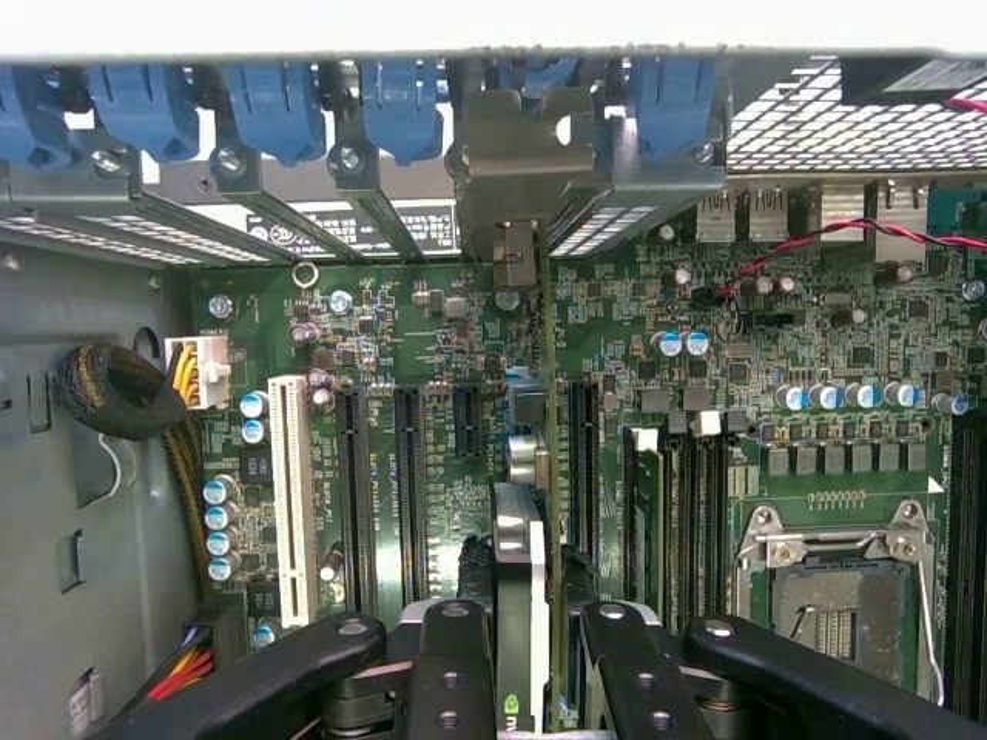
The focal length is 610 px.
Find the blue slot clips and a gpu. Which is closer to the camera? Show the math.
Blue slot clips: pixel (278, 110), depth ≈ 8.9 cm
Gpu: pixel (518, 541), depth ≈ 12.7 cm
Comparison: 8.9 < 12.7
Closer: blue slot clips
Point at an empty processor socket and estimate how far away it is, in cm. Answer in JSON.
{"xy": [833, 594], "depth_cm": 22.5}
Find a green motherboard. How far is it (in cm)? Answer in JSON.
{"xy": [742, 384], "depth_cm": 21.9}
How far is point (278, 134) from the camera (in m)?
0.09
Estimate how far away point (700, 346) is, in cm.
21.5
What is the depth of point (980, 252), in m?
0.22
